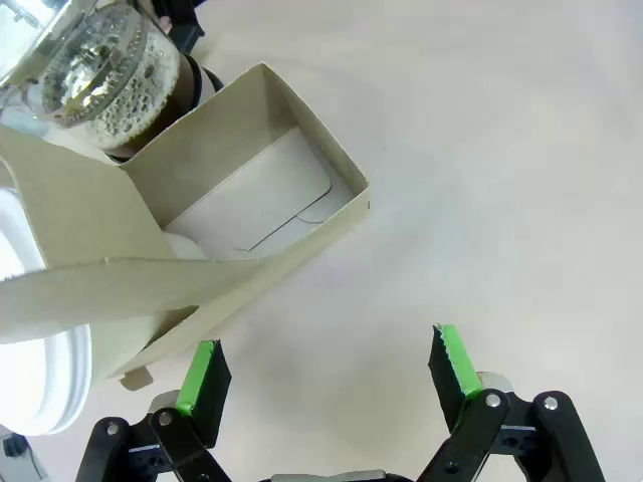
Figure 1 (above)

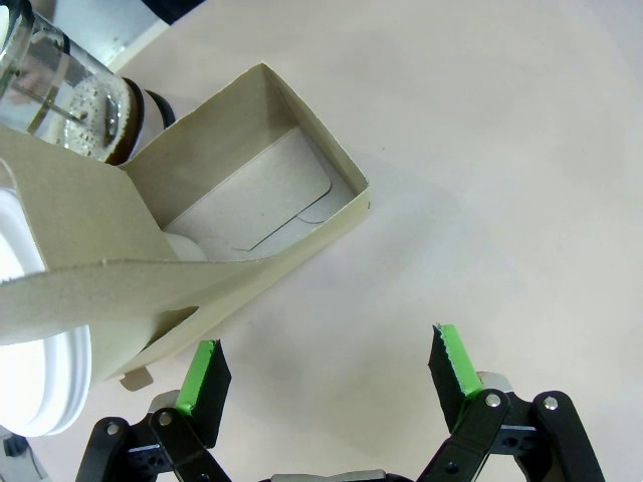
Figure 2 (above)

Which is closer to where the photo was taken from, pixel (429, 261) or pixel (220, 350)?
Pixel (220, 350).
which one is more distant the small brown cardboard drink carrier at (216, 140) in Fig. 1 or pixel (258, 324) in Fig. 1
Pixel (258, 324) in Fig. 1.
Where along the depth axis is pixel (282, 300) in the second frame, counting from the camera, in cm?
24.5 cm.
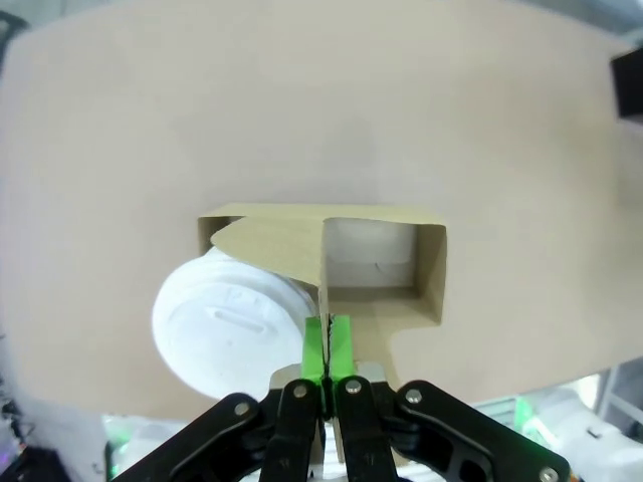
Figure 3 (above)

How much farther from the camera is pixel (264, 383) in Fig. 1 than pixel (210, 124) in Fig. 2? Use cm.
3.5 cm.
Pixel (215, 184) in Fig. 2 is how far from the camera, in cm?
25.6 cm.
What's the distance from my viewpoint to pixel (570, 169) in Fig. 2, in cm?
22.0 cm.
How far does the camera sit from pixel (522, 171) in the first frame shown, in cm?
22.7 cm.
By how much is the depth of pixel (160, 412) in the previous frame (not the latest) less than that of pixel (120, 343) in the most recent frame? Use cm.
33.9 cm.
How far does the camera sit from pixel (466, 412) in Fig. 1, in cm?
8.4 cm.
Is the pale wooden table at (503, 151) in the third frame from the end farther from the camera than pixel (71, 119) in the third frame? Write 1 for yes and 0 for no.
0
